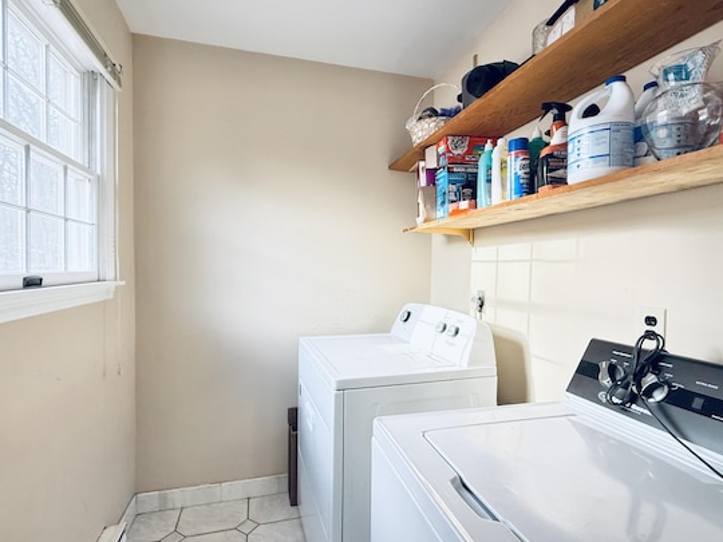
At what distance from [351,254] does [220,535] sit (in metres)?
1.60

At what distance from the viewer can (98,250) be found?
1.59 metres

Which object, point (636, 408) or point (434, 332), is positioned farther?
point (434, 332)

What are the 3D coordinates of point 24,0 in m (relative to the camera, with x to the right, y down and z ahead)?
(-0.98, -0.78, 1.10)

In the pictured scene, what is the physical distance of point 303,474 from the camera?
1.74m

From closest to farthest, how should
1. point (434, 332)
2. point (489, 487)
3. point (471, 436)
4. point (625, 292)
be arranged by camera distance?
1. point (489, 487)
2. point (471, 436)
3. point (625, 292)
4. point (434, 332)

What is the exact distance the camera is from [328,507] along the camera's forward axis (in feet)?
4.22

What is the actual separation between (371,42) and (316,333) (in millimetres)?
1573

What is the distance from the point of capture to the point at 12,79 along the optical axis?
1.09 metres

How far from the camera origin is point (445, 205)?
5.28ft

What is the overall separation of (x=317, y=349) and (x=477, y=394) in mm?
703

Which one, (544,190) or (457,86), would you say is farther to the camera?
(457,86)

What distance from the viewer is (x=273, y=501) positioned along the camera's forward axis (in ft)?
6.73

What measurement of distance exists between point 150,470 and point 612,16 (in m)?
2.60

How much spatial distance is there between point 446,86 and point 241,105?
116 cm

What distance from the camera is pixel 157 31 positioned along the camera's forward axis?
1895 millimetres

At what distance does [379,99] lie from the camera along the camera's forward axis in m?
2.27

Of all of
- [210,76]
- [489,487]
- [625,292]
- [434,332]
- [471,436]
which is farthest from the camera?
[210,76]

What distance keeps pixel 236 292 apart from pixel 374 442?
4.35 feet

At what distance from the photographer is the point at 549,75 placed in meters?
1.17

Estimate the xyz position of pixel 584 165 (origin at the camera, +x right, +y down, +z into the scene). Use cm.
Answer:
(52, -25, 91)

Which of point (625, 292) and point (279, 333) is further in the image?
point (279, 333)

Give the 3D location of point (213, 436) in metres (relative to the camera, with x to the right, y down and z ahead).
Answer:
(-0.82, 0.92, 2.02)
